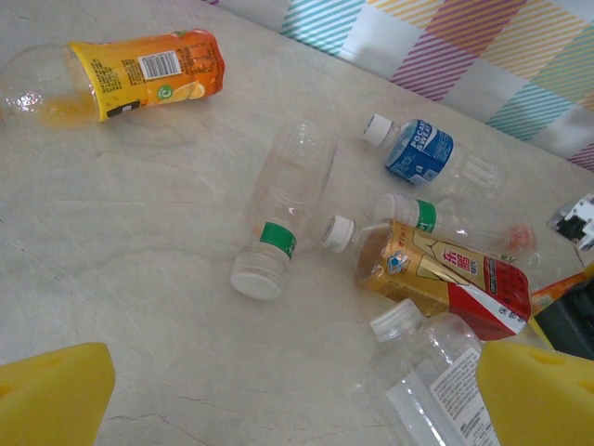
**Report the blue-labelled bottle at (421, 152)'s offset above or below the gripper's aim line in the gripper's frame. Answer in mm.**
Down: 28mm

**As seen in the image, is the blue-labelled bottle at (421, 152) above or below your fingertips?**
Above

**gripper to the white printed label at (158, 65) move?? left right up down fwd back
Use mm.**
Left: 114mm, up: 58mm, forward: 269mm

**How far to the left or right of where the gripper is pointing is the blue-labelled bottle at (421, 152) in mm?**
Right: 137mm

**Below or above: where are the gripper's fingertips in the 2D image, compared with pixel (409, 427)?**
Above

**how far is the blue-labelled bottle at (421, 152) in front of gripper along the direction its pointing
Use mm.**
Around 308mm

